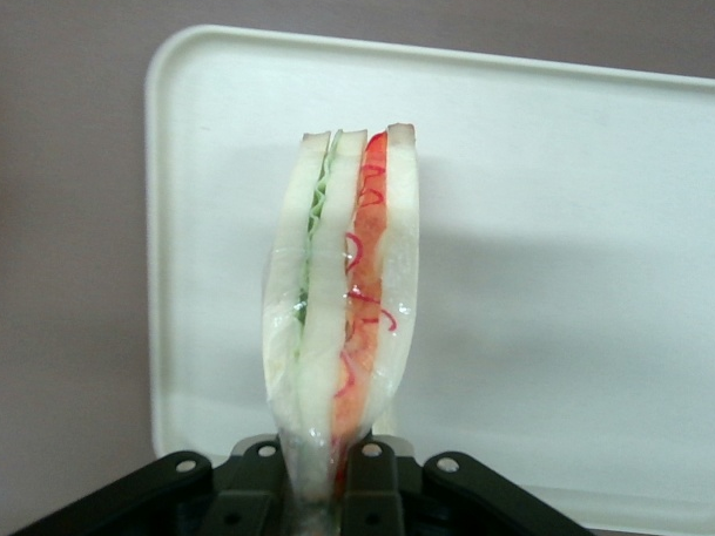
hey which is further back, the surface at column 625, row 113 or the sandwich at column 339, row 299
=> surface at column 625, row 113
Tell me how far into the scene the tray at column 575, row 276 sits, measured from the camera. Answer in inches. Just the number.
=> 10.0
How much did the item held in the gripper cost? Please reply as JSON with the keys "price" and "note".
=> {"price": null, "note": "The photo doesn't show a price, so I can't tell what it cost."}
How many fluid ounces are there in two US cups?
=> Two US cups equal 16 US fluid ounces.
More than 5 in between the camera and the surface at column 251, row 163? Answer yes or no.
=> Yes
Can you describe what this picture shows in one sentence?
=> A black gripper holds a clear-wrapped sandwich with green and orange-red fillings above a white tray on a brownish-grey surface.
